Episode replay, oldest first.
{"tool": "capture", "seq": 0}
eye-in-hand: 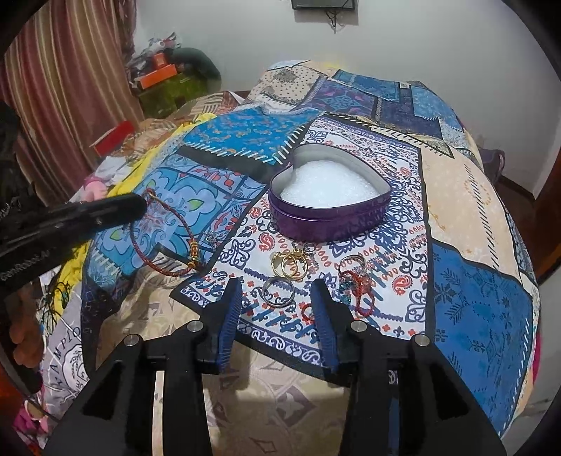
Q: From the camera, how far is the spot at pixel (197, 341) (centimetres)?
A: 6.9 cm
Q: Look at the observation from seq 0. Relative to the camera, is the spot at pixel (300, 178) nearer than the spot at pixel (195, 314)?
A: No
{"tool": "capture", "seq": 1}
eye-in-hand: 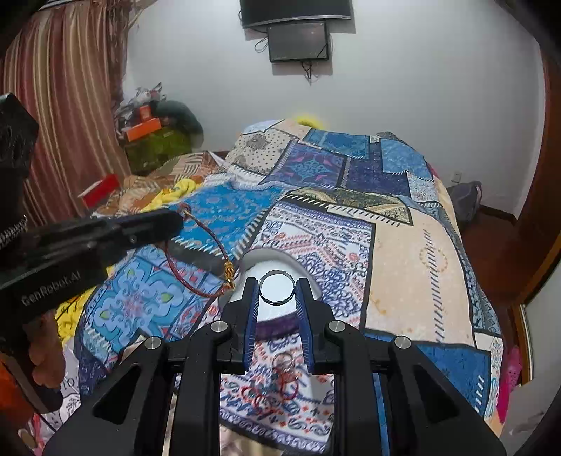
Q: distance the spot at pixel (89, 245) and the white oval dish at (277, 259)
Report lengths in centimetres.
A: 19.7 cm
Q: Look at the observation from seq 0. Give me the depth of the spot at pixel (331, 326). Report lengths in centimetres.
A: 7.8 cm
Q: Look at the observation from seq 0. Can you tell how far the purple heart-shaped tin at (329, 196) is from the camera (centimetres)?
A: 17.0 cm
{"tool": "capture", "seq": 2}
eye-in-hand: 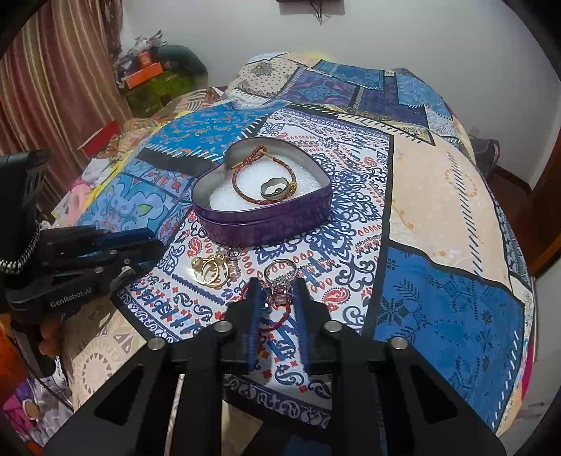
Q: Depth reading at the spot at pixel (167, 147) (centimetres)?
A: 26.2 cm
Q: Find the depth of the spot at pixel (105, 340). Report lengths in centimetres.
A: 10.1 cm
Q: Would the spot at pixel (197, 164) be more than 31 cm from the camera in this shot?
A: No
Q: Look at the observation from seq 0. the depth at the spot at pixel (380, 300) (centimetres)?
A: 12.6 cm
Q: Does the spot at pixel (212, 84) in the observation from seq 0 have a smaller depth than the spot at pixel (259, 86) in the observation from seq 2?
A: No
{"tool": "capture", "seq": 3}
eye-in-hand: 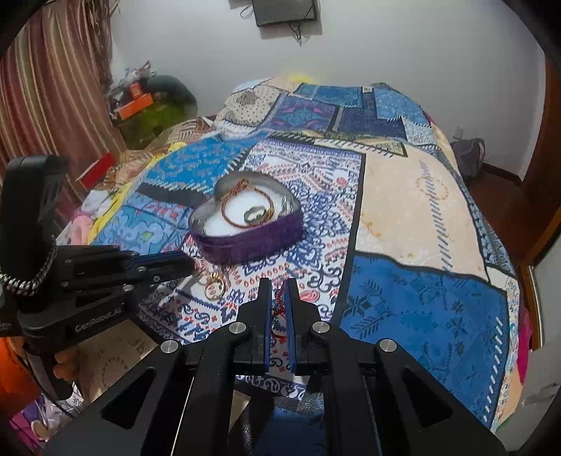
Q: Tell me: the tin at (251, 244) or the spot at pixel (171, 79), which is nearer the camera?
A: The tin at (251, 244)
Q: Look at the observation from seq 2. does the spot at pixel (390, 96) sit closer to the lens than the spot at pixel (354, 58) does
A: Yes
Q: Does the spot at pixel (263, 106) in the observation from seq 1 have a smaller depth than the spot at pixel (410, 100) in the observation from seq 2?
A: No
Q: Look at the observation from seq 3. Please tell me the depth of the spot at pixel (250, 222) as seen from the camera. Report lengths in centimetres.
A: 19.0 cm
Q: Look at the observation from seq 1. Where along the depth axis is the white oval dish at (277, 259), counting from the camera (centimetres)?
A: 24.5 cm
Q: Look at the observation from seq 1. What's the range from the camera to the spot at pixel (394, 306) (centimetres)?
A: 21.6 cm
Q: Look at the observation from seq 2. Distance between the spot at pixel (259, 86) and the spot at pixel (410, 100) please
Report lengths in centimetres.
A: 45.7 cm
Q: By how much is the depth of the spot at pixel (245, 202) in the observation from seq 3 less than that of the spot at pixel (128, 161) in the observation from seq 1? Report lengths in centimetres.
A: 132.0 cm
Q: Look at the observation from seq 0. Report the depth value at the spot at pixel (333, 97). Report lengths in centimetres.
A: 53.4 cm
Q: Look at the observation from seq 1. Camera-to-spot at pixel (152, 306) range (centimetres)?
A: 23.2 cm
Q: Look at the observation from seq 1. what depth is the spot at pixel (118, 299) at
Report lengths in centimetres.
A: 23.2 cm
